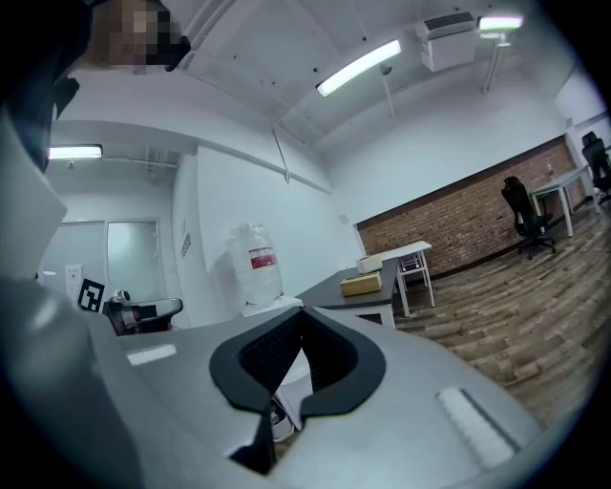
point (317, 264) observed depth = 1.579 metres
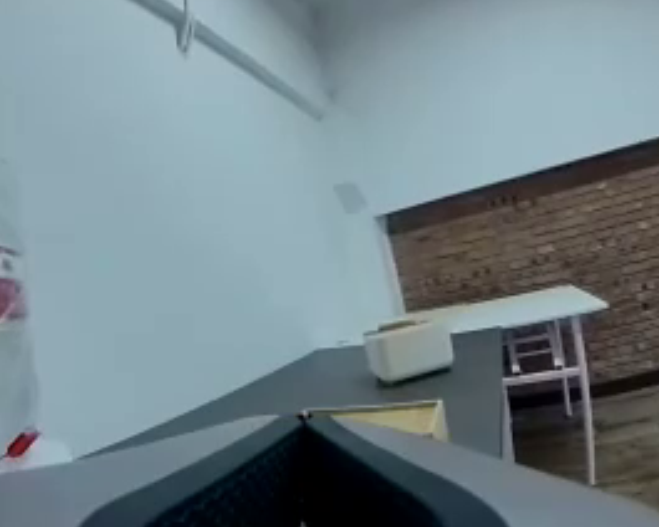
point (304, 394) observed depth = 0.971 metres
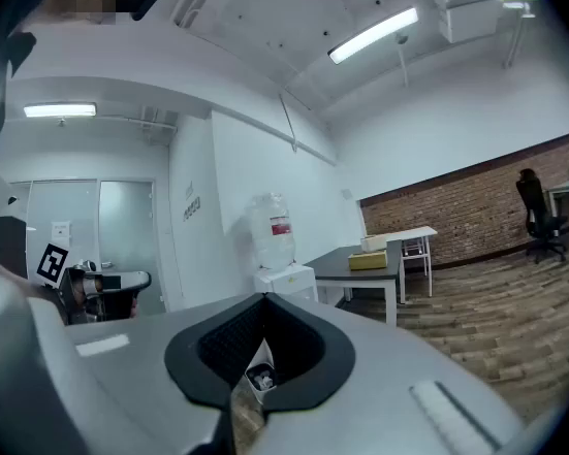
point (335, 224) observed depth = 2.091 metres
